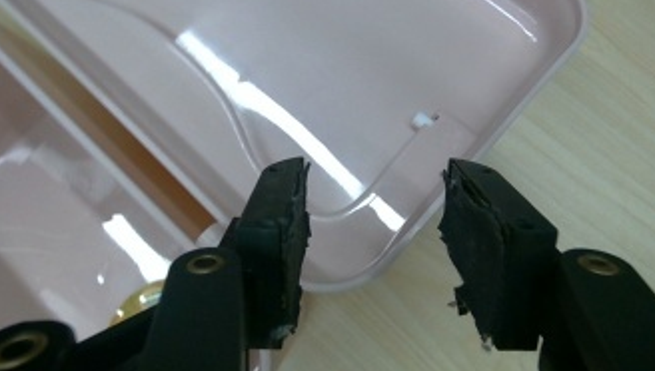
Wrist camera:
viewer distance to the spot at [550, 60] ... 0.163 metres
spatial distance the spot at [592, 0] to the spot at [324, 200] ... 0.234 metres
est. distance the spot at [546, 16] to the spot at [550, 60] ... 0.022 metres
nearer item, the spot at [440, 370] vs the spot at [280, 228] ... the spot at [280, 228]
